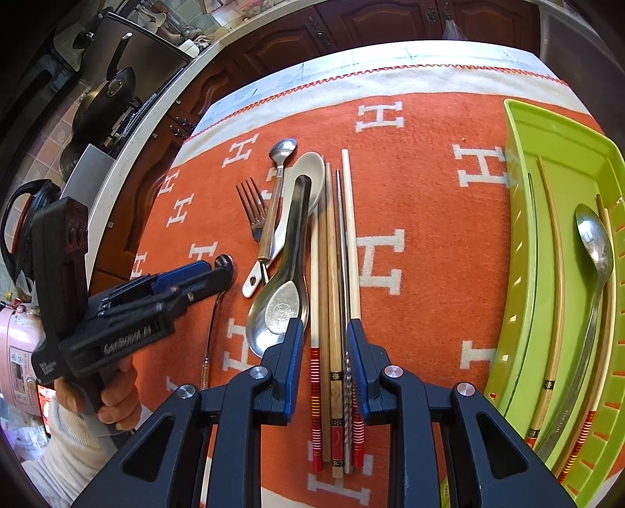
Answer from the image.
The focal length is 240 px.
i need the depth for point (447,284)
Measure in m.
=> 0.157 m.
Is it the case that point (281,395) is closer to the camera than point (509,161)? Yes or no?
=> Yes.
Camera-to-point (423,120) range? Measure in m.
=> 0.208 m.
Point (347,222) to point (361,259), how far? Measure in m.
=> 0.035 m.
Would point (157,261) be farther from the viewpoint than point (347,222)? Yes or no?
=> Yes.
If I'm looking through this camera, how far away is point (361,259)? Measure in m.
=> 0.189 m.
